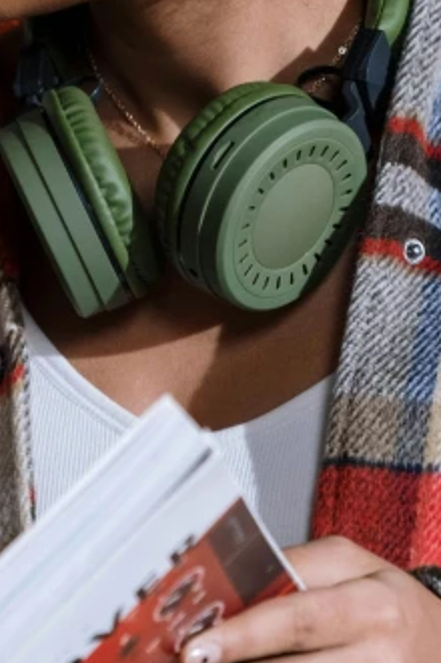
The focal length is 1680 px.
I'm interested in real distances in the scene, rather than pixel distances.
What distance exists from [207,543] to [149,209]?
43 centimetres

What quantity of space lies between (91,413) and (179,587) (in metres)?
0.36

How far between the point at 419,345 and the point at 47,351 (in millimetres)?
235

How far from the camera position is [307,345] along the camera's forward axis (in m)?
1.00

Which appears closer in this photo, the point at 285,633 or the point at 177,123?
the point at 285,633

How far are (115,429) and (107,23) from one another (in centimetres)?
26

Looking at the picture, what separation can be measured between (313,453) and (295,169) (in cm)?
17

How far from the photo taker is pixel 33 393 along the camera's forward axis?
1.02 meters

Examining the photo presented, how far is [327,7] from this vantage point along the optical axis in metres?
1.04

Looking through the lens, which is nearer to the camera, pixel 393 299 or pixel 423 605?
pixel 423 605

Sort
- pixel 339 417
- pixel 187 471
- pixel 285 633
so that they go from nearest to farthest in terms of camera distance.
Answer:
pixel 187 471 → pixel 285 633 → pixel 339 417

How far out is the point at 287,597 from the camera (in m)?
0.71

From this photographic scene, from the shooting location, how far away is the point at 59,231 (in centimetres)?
97

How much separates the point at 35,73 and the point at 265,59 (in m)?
0.16

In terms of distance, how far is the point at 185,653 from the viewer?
2.24ft

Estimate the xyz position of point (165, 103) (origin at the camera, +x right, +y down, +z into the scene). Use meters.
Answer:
(-0.04, -0.15, 1.07)

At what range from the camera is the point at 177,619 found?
2.20 feet

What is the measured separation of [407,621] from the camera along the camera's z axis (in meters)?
0.75

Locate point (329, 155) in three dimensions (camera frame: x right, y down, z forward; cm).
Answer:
(6, -10, 94)

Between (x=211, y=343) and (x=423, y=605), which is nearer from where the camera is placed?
(x=423, y=605)

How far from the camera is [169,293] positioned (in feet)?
3.43

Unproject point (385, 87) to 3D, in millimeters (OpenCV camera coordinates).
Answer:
(100, -147, 1007)

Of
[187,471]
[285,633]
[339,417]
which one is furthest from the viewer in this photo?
[339,417]
